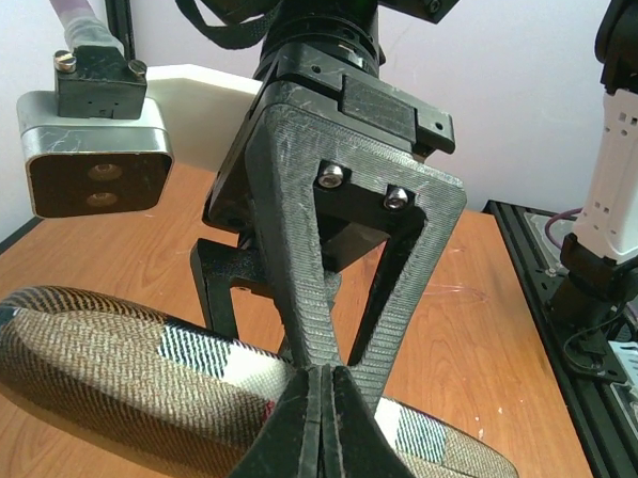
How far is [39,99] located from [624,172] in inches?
18.36

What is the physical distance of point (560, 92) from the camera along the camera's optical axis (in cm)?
70.0

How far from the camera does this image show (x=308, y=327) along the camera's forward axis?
10.0 cm

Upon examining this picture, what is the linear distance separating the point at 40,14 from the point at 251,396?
0.69 meters

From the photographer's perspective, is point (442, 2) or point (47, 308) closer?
point (47, 308)

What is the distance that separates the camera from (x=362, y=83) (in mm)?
125

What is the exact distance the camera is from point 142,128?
0.416ft

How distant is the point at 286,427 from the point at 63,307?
0.177 ft

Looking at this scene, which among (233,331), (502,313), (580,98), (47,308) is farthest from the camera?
(580,98)

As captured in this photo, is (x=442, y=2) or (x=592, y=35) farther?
(x=592, y=35)

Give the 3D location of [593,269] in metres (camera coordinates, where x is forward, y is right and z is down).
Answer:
(0.487, 0.320, 0.036)

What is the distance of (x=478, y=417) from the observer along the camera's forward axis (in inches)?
17.07

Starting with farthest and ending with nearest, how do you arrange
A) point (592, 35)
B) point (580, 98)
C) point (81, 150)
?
point (580, 98) > point (592, 35) > point (81, 150)

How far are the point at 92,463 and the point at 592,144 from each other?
0.86m

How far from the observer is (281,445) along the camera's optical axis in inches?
2.41

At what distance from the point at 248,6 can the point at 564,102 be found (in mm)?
714

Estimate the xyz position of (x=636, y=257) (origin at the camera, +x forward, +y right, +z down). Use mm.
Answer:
(455, 346, 20)

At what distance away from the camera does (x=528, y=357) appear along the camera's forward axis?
0.51 metres

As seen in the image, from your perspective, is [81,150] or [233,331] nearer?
[81,150]

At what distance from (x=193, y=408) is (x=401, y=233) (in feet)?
0.25

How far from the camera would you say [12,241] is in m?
0.56

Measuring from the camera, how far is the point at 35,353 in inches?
3.10

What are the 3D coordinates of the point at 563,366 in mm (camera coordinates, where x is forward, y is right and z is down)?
(500, 294, 153)
